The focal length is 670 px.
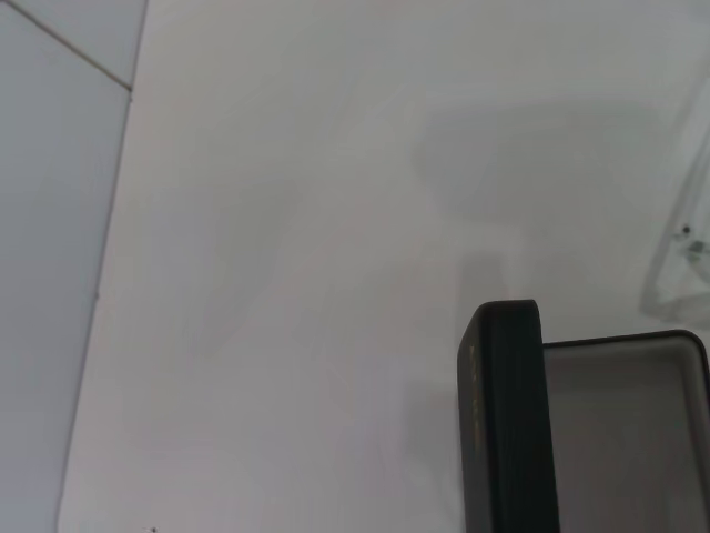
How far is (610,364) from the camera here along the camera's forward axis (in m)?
0.268

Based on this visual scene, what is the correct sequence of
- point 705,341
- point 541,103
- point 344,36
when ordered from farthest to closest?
point 344,36, point 541,103, point 705,341

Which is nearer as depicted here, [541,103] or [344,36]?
[541,103]

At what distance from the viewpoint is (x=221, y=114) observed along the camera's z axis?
428mm

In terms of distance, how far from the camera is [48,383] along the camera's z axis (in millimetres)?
395

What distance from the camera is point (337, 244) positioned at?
0.355 meters

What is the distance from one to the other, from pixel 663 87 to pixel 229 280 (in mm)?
239

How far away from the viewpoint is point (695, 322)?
26.6 centimetres

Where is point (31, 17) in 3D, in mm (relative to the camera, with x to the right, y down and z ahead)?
(-189, -151, 407)

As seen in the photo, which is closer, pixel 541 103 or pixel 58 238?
pixel 541 103

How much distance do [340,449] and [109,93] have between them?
292mm

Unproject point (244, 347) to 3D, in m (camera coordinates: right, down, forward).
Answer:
(-0.056, 0.042, 0.364)

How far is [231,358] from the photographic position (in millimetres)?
366

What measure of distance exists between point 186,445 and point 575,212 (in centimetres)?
22.9

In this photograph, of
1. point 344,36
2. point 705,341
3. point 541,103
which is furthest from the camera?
point 344,36

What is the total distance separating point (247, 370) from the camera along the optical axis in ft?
1.176

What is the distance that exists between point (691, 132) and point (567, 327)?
9.8cm

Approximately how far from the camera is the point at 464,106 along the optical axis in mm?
346

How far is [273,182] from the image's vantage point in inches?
15.40

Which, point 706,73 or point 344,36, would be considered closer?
point 706,73

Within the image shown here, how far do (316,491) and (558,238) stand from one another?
161 mm

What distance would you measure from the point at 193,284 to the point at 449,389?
171 mm

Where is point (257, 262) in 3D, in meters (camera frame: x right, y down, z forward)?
(-0.050, -0.004, 0.378)
